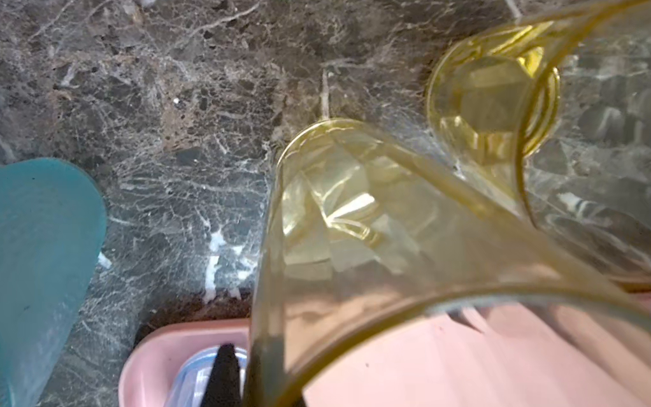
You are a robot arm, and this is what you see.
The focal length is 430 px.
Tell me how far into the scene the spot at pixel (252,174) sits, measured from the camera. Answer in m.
Approximately 0.216 m.
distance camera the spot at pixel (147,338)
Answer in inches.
Approximately 8.7 in.
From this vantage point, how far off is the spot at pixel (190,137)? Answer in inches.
Approximately 8.0 in.
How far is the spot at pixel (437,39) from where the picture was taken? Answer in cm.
Approximately 21.1 cm.
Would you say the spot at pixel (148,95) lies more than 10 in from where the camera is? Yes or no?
No.
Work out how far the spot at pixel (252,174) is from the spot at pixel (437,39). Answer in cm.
Approximately 11.0 cm.
